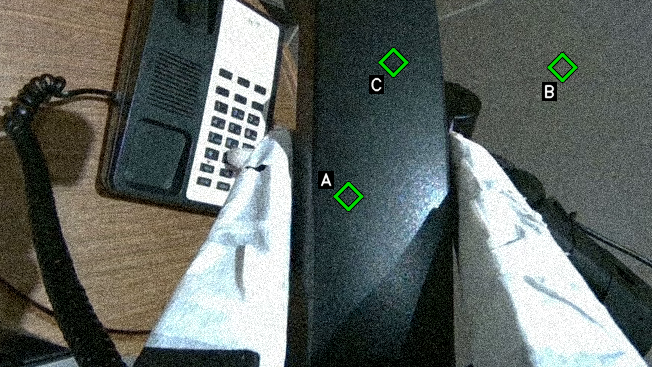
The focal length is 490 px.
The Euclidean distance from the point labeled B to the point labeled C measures 85.7 centimeters.
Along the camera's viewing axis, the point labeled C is 11.5 centimeters out.
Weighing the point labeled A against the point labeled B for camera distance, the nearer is the point labeled A.
